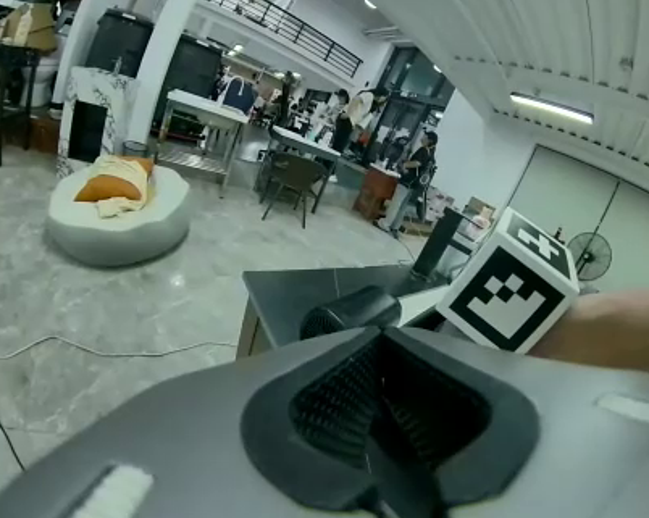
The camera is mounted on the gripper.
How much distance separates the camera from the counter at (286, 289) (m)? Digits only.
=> 0.37
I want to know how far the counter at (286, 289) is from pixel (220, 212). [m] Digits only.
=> 1.94
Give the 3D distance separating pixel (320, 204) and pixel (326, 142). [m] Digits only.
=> 0.84
